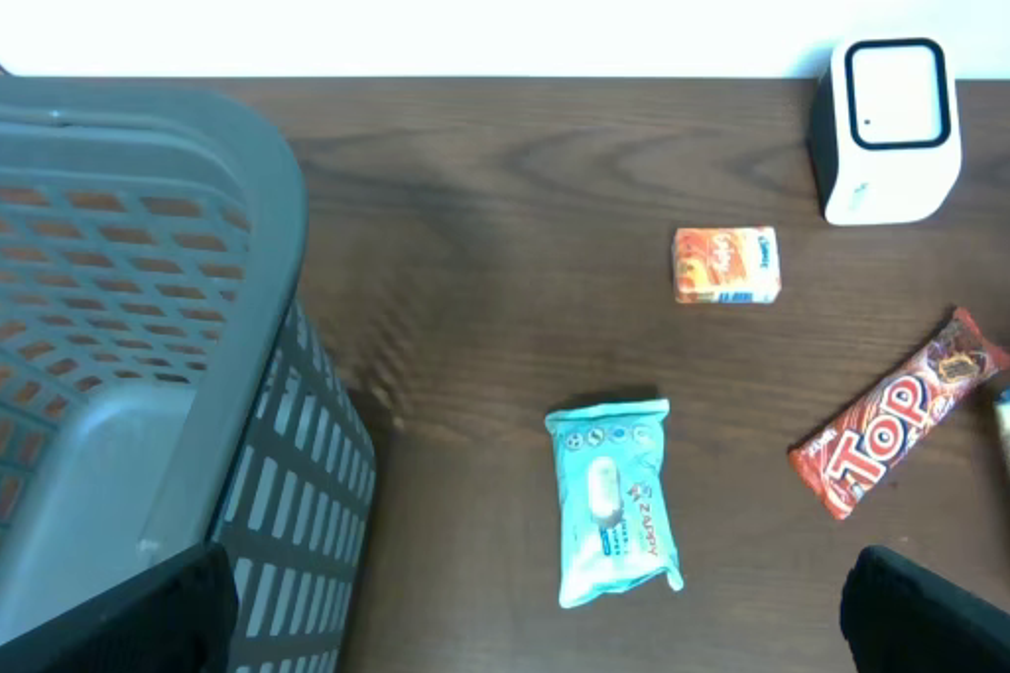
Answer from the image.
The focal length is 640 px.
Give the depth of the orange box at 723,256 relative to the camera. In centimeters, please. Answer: From the viewpoint of this photo, the orange box at 723,256 is 47.6 cm away.
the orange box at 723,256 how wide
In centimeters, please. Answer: In reality, the orange box at 723,256 is 7.6 cm wide.
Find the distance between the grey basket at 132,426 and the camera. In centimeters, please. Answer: The grey basket at 132,426 appears at a camera distance of 45.9 cm.
